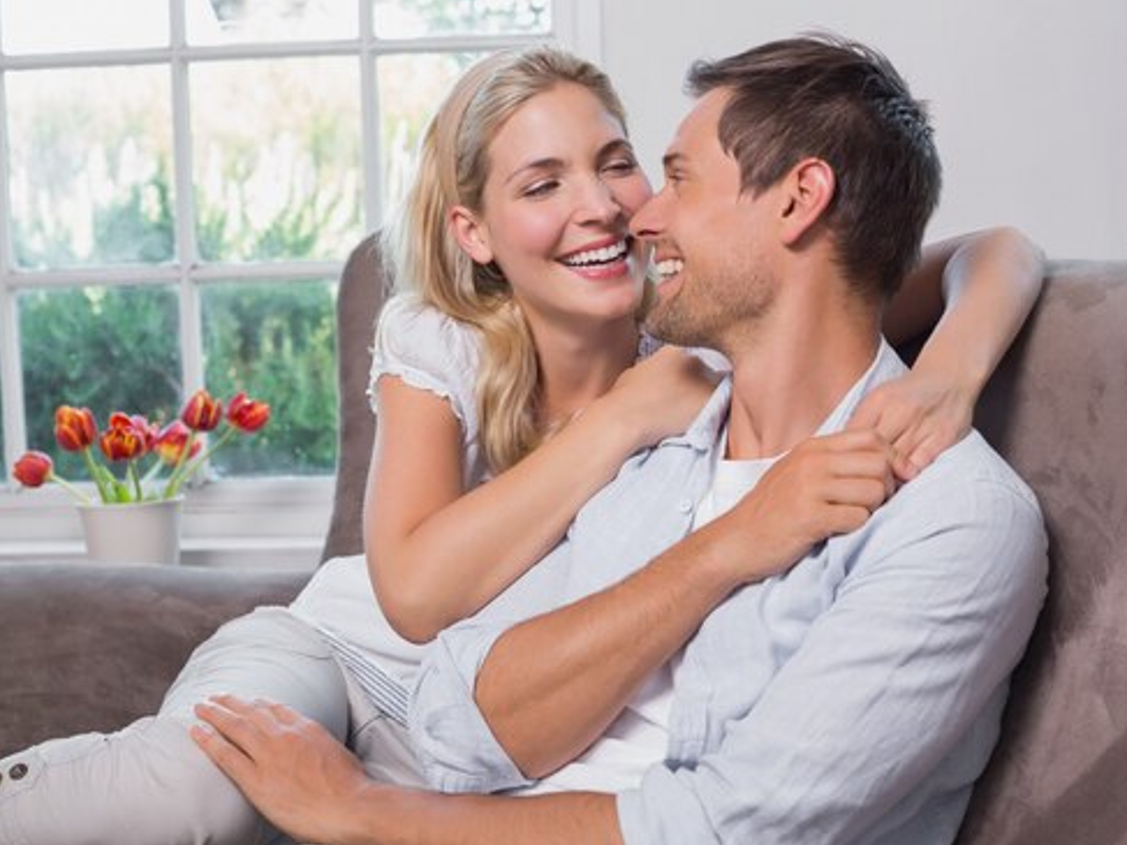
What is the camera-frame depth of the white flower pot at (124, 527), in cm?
320.5
